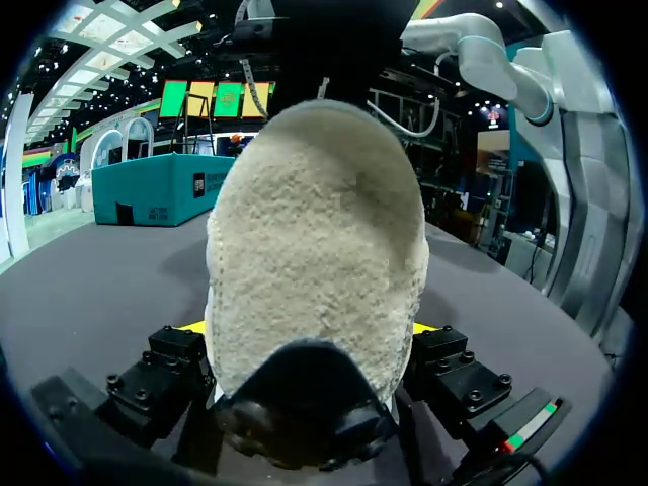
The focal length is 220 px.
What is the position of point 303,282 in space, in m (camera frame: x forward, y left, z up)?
(0.051, 0.003, -0.010)

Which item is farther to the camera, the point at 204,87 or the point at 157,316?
the point at 204,87

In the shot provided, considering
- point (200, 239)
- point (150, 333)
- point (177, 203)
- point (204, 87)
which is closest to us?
point (150, 333)

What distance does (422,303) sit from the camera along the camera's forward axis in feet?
0.593

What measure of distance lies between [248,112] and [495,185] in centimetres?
607.4

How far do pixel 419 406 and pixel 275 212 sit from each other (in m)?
0.111

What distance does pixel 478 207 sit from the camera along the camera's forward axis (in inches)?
96.66

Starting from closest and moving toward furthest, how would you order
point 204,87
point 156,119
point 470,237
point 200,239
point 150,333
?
1. point 150,333
2. point 200,239
3. point 470,237
4. point 156,119
5. point 204,87

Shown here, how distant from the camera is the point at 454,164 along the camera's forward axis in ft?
7.054

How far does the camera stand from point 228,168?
0.589m

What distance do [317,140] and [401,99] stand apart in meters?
2.620

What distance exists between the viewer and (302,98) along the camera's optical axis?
0.304 feet

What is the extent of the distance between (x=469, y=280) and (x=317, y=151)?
0.908ft

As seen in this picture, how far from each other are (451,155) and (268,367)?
2.878m

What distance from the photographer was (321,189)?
0.176 feet

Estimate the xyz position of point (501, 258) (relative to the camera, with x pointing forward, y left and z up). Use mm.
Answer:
(1408, -1675, -147)

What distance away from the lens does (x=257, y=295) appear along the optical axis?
0.170ft

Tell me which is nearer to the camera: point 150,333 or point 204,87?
point 150,333

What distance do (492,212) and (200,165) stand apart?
8.674 ft

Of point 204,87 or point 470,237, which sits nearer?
point 470,237

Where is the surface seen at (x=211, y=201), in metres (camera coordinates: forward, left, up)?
(0.497, 0.273, 0.104)

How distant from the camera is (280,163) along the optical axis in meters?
0.053

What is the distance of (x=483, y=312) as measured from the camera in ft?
0.530
